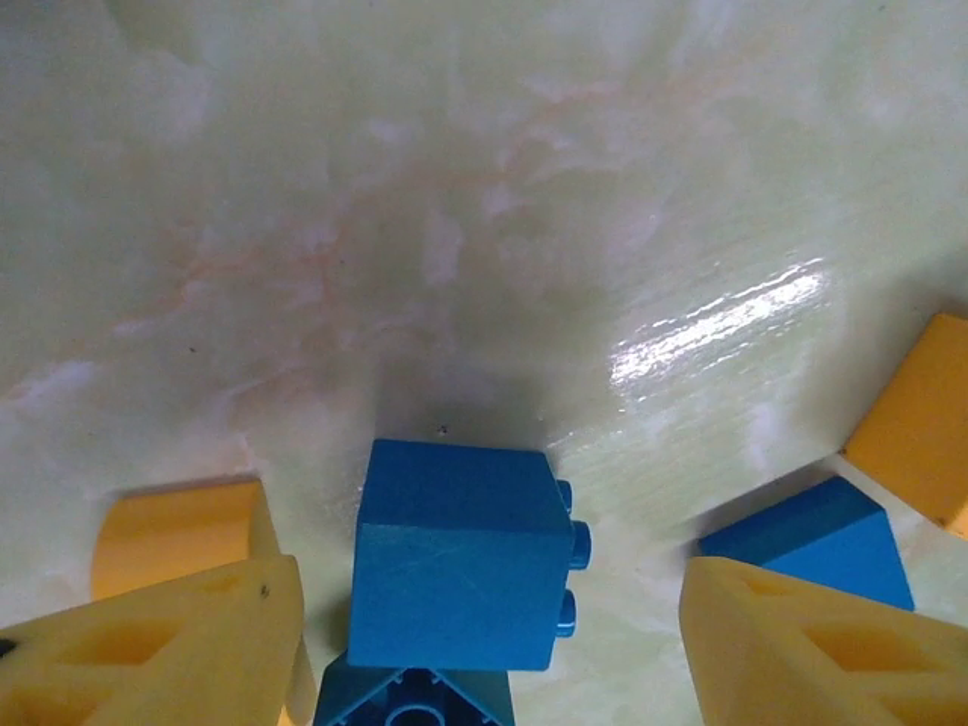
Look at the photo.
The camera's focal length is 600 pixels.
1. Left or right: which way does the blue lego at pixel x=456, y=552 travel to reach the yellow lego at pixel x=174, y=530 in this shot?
left
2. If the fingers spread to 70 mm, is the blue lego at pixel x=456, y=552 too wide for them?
no
